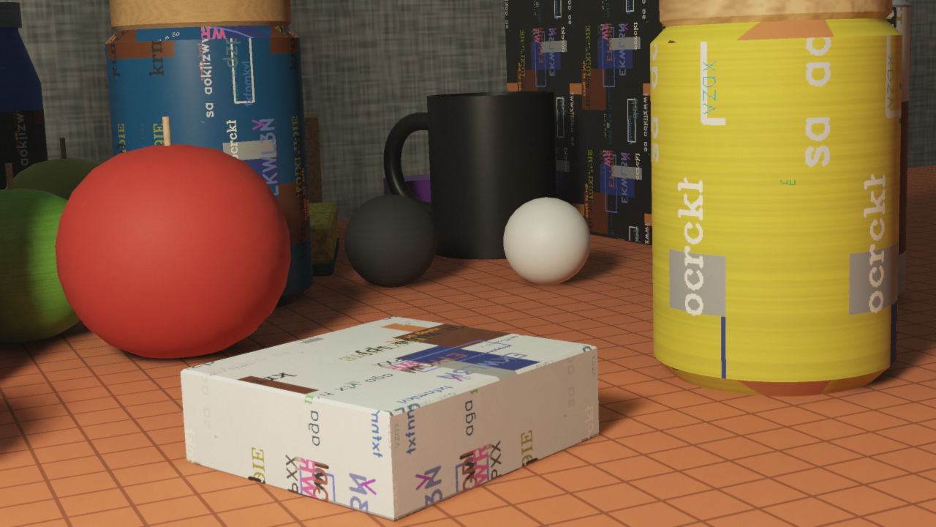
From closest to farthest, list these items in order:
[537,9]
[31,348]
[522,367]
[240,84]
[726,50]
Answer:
1. [522,367]
2. [726,50]
3. [31,348]
4. [240,84]
5. [537,9]

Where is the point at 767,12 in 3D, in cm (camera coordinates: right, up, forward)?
(8.6, 7.2, 36.7)

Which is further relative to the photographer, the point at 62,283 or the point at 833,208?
the point at 62,283

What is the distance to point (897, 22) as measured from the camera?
19.40 inches

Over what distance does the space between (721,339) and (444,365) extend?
9.8cm

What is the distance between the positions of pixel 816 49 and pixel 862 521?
0.470ft

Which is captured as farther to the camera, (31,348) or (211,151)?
(31,348)

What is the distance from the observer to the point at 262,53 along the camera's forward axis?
20.89 inches

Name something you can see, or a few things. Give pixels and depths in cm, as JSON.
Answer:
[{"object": "mug", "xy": [479, 165], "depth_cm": 65.9}, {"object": "ball", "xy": [390, 241], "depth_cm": 57.1}]

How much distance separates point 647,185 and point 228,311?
1.025 ft

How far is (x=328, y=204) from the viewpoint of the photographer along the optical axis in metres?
0.716

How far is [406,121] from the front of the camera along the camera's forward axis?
27.99 inches

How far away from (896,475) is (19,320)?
320mm

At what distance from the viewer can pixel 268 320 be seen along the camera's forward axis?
1.737ft

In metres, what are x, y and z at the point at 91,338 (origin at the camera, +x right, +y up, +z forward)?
(-0.148, -0.030, 0.506)

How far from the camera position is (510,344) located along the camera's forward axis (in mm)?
353

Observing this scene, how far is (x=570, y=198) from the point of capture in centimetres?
75.7

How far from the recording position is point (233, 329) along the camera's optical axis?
0.450 meters
